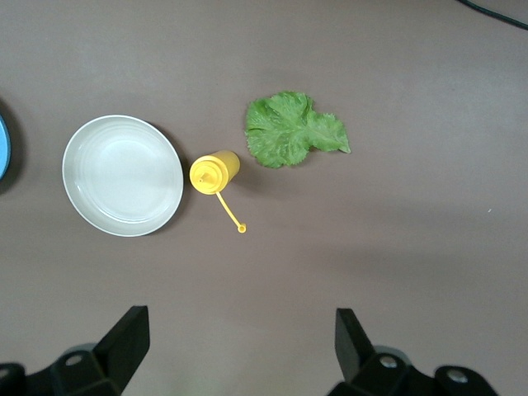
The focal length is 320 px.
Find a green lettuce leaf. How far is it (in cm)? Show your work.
Position in the image: (285, 127)
Edge pixels: (247, 138), (335, 117)
Apparent size = sqrt((335 - 247)^2 + (138 - 117)^2) = 90 px
Physical size ≈ 14.2 cm
Distance = focal length * physical size / apparent size = 320 * 14.2 / 90 = 50.5 cm
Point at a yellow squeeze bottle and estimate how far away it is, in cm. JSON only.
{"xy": [213, 171], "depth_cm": 37.7}
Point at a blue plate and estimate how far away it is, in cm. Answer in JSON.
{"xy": [4, 136], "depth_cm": 50.6}
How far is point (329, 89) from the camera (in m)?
0.494
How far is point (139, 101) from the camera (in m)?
0.508
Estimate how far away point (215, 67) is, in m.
0.492
